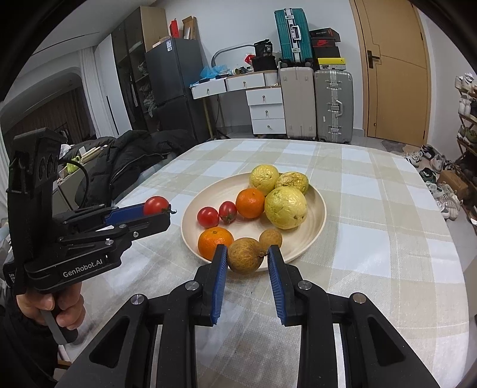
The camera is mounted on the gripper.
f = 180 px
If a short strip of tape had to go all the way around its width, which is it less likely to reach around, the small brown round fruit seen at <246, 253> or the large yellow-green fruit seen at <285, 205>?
the large yellow-green fruit
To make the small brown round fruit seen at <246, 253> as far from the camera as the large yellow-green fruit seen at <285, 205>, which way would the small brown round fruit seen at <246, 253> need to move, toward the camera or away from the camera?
away from the camera
